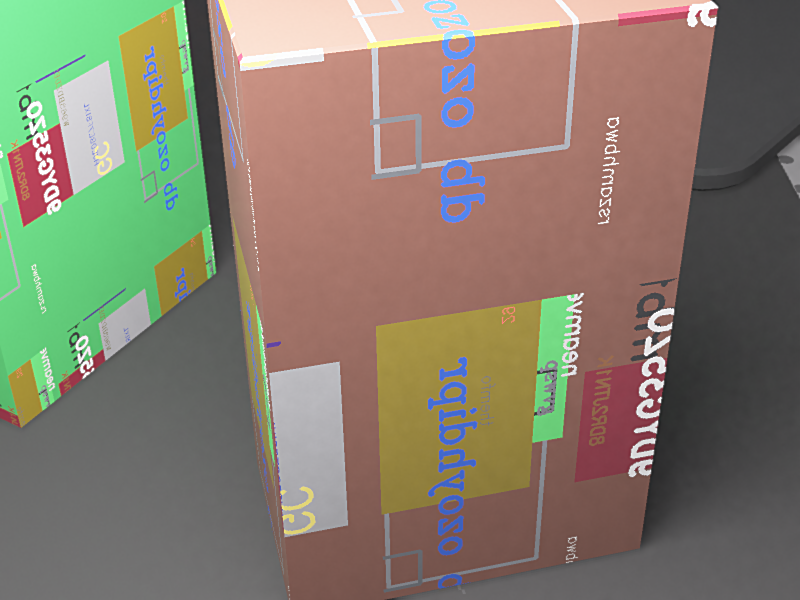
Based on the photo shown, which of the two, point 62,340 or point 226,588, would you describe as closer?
point 226,588

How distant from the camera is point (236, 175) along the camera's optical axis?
283 mm

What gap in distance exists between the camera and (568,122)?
259 mm

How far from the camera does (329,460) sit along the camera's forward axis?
0.977ft

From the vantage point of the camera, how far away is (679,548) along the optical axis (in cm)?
34.5

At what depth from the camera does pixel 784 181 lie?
1.647 feet

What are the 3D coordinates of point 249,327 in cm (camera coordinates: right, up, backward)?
(-3.8, -0.7, -31.7)

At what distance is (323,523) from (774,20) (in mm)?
400

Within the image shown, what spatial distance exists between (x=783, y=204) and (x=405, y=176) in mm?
274

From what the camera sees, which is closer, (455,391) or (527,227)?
(527,227)

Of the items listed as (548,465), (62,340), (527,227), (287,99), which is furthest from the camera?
(62,340)

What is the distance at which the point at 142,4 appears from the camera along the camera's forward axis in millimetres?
377

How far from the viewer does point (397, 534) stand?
0.318 metres

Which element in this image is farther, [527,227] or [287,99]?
[527,227]

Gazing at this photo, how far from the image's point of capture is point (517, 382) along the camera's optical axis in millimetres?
298

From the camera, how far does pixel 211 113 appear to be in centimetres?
55.5

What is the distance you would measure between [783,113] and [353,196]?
0.323m

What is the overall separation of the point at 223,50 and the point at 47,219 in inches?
4.98

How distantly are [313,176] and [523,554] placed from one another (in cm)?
13.3

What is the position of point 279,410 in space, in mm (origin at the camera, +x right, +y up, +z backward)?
(-27, -25, -285)

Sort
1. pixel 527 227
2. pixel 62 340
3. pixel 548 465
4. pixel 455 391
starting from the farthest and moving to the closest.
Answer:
pixel 62 340 → pixel 548 465 → pixel 455 391 → pixel 527 227

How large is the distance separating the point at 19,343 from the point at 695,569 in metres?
0.205

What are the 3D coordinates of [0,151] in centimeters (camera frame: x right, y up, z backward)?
(-10.9, 4.1, -34.5)
